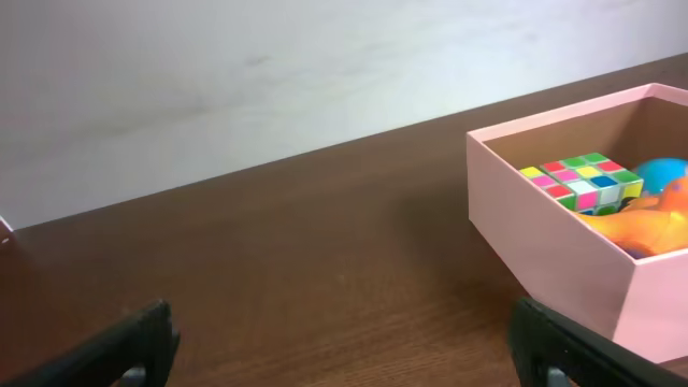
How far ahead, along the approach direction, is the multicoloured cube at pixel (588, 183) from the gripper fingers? About 19.9 cm.
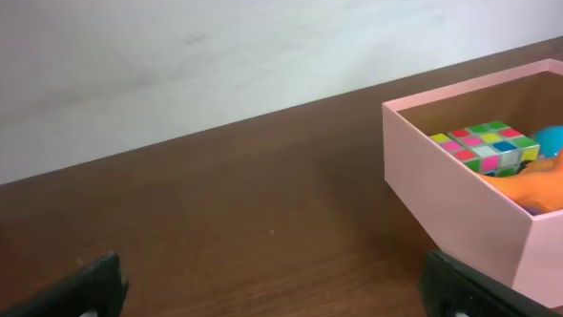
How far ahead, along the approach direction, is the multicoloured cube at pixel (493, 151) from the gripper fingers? About 19.3 cm.
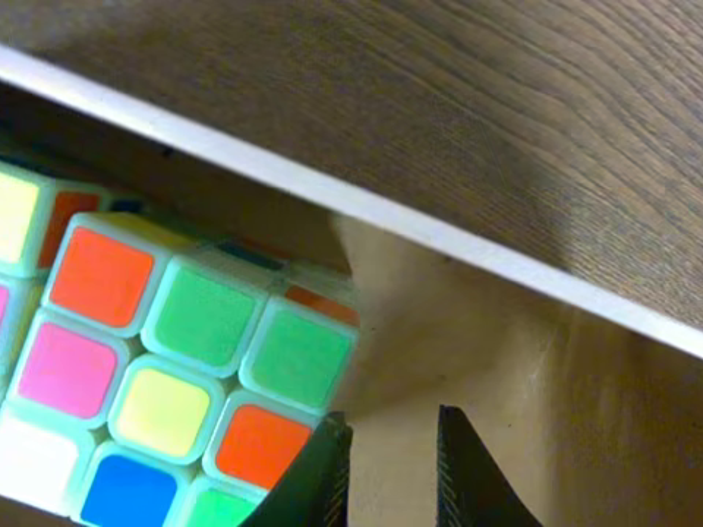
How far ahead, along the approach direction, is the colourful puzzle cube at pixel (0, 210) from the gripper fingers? About 2.7 cm.
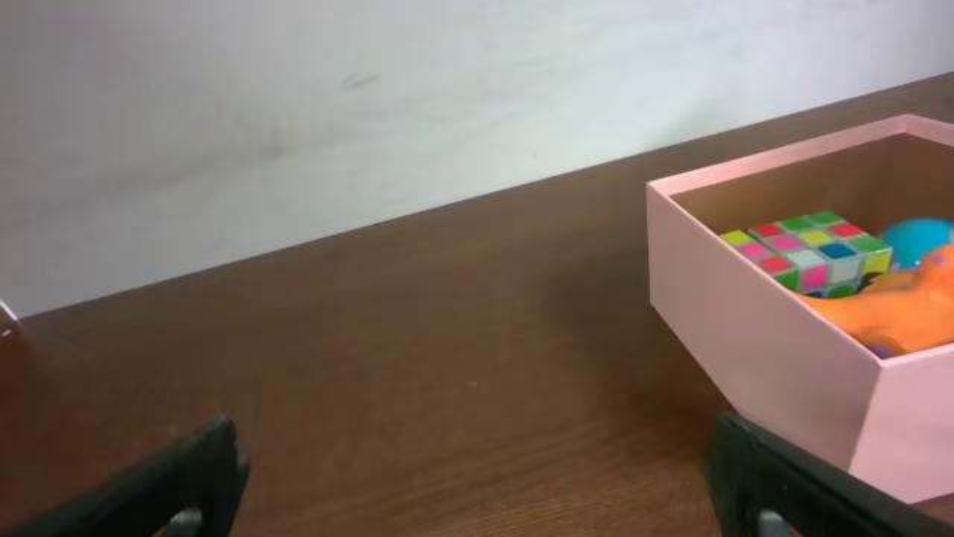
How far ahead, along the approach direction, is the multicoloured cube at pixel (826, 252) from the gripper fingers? About 19.7 cm.
